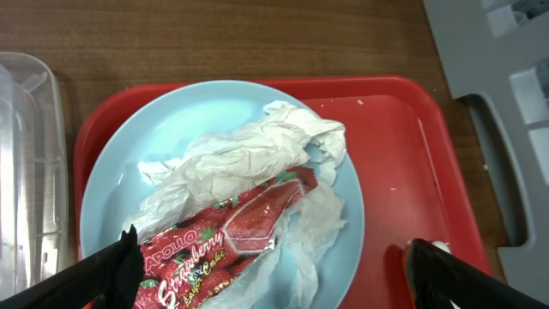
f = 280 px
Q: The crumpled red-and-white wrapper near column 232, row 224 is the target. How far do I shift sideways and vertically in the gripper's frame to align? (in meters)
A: left by 0.03, then down by 0.04
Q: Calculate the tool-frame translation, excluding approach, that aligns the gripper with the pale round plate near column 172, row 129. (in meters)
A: left by 0.07, then up by 0.00
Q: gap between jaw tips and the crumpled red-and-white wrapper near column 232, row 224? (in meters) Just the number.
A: 0.08
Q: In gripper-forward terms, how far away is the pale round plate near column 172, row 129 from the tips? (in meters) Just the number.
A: 0.11
